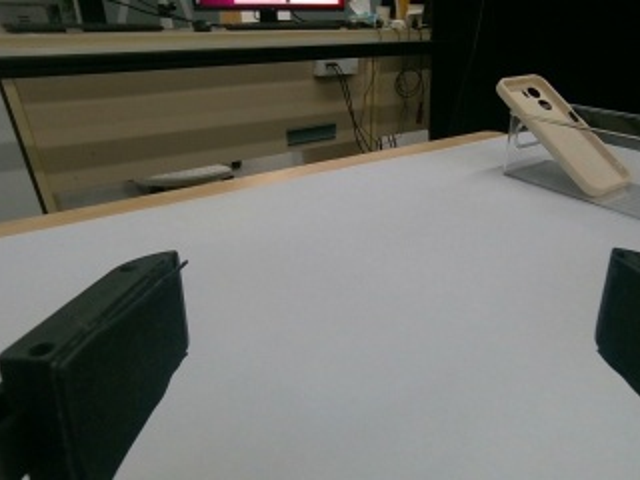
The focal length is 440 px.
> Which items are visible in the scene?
Phone case, clear plastic holder, white-topped table, desk, monitor, cables
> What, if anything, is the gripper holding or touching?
The gripper is not holding anything.
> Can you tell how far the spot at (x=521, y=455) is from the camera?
about 17.9 centimetres
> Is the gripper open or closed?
Wide open
